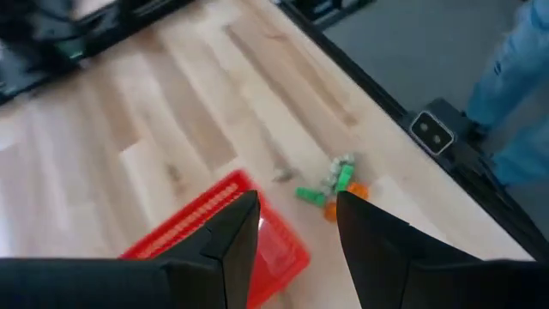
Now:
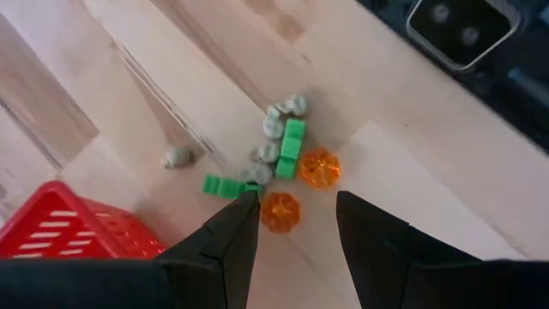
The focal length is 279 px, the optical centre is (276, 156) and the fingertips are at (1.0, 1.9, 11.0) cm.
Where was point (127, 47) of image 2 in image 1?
[260, 117]
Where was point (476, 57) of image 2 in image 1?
[440, 150]
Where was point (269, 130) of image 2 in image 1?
[333, 169]
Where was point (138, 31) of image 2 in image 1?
[268, 110]
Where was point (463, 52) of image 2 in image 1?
[435, 147]
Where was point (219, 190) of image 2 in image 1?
[304, 196]
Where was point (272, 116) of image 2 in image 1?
[335, 162]
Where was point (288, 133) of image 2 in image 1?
[344, 171]
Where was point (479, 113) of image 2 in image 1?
[445, 179]
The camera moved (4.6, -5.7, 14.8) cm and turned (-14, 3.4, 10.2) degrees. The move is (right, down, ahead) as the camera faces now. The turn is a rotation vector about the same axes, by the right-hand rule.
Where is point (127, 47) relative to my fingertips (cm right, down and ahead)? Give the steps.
In image 1: (260, 117)
Lens distortion: small
Corrected for the turn = (260, 117) rotated by (14, -3.4, -10.2) degrees = (228, 49)
Parallax in x = 228 − 127 = 101 px
Pixels from centre = 228 − 276 = -48 px
Depth = (focal length × move right − pixels from centre × move ahead) / parallax = (279 × 4.6 − (-48) × 14.8) / 101 = (1283.4 − (-710.4)) / 101 = 1993.8 / 101 = 19.7 cm
Right of the camera = (x − centre x) × depth / focal length = (127 − 276) × 19.7 / 279 = -10.5 cm
Down from the camera = (y − centre y) × depth / focal length = (47 − 156) × 19.7 / 279 = -7.7 cm
Offset = (right, down, depth) − fingertips = (-10.5, -7.7, 19.7) − (1.0, 1.9, 11.0) = (-11.5, -9.6, 8.7) cm
Would the fingertips close on that exact spot? no
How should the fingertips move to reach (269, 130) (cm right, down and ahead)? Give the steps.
In image 1: (333, 169)
Lens distortion: small
Corrected for the turn = (333, 169) rotated by (14, -3.4, -10.2) degrees = (312, 92)
Parallax in x = 312 − 269 = 43 px
Pixels from centre = 312 − 276 = 36 px
Depth = (focal length × move right − pixels from centre × move ahead) / parallax = (279 × 4.6 − 36 × 14.8) / 43 = (1283.4 − 532.8) / 43 = 750.6 / 43 = 17.5 cm
Right of the camera = (x − centre x) × depth / focal length = (269 − 276) × 17.5 / 279 = -0.4 cm
Down from the camera = (y − centre y) × depth / focal length = (130 − 156) × 17.5 / 279 = -1.6 cm
Offset = (right, down, depth) − fingertips = (-0.4, -1.6, 17.5) − (1.0, 1.9, 11.0) = (-1.4, -3.5, 6.5) cm
Would the fingertips close on that exact spot? no
